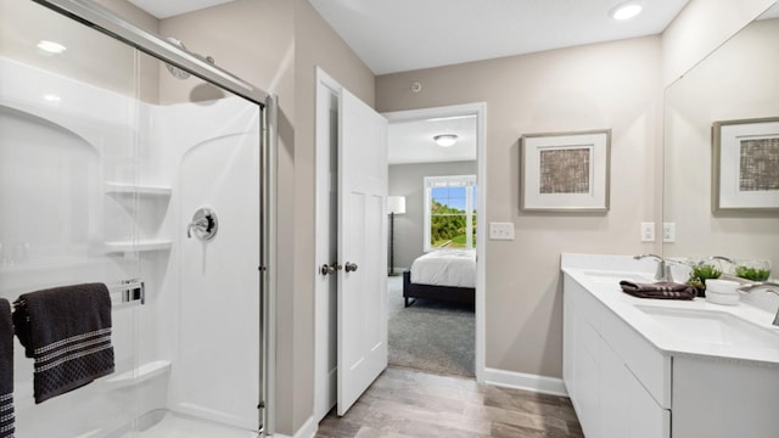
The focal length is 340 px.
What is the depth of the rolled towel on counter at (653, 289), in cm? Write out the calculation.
Endpoints: (620, 288), (696, 291)
Physical span ≈ 34.9 cm
Apparent span = √((696 - 620)² + (291 - 288)²) = 76 px
Depth = focal length × physical span / apparent span = 340 × 34.9 / 76 = 156.1 cm
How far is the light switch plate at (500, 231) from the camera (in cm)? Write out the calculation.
Endpoints: (488, 231), (514, 231)
Physical span ≈ 19.3 cm
Apparent span = 514 - 488 = 26 px
Depth = focal length × physical span / apparent span = 340 × 19.3 / 26 = 252.4 cm
